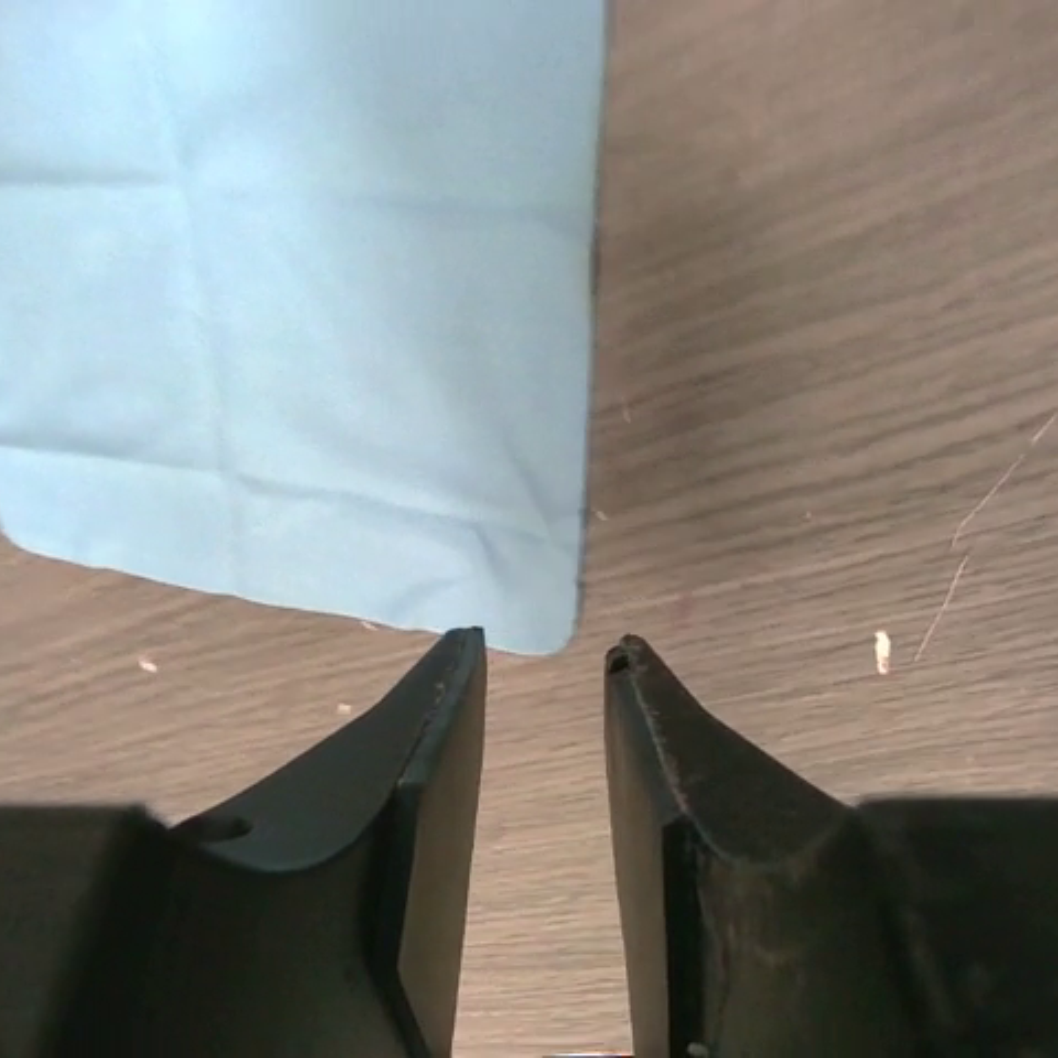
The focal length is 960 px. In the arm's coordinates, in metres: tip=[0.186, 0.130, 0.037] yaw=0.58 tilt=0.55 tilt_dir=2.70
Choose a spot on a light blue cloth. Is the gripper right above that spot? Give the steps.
Light blue cloth: pixel (247, 192)
Where the gripper would land: (586, 582)
Gap right in the image ~ -0.058 m
Gap up in the image ~ 0.066 m
Image right, in the arm's axes = (cos(yaw), sin(yaw)) = (cos(0.58), sin(0.58)) = (0.836, 0.548)
Image up, in the arm's axes = (-sin(yaw), cos(yaw)) = (-0.548, 0.836)
Move = gap right * image right + gap up * image up = -0.058 * (0.836, 0.548) + 0.066 * (-0.548, 0.836) = (-0.085, 0.023) m
New position = tip + move = (0.186, 0.130) + (-0.085, 0.023) = (0.101, 0.153) m
Length of the move = sqrt((-0.085)**2 + 0.023**2) = 0.088 m
Lined up (within 0.02 m)? 0.088 >= 0.02, so no
